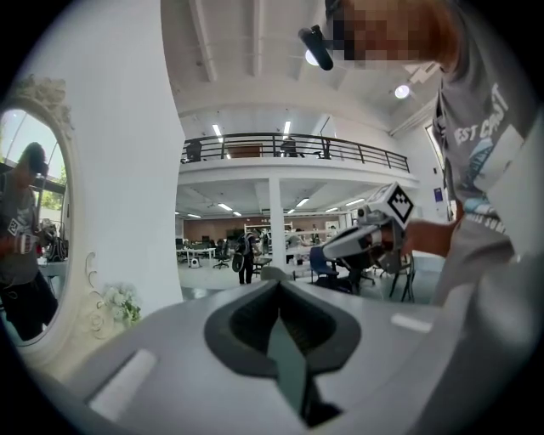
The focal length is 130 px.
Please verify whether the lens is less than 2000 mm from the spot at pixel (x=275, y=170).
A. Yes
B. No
B. No

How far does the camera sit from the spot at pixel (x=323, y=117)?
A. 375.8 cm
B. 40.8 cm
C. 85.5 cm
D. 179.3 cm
A. 375.8 cm

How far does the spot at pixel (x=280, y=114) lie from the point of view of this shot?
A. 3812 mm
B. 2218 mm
A. 3812 mm

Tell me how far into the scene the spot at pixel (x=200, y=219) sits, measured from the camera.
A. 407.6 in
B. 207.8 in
B. 207.8 in

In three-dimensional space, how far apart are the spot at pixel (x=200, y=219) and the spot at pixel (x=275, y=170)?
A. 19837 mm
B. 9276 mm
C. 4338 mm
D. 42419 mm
C. 4338 mm

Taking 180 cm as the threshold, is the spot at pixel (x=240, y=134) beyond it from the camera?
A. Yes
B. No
A. Yes

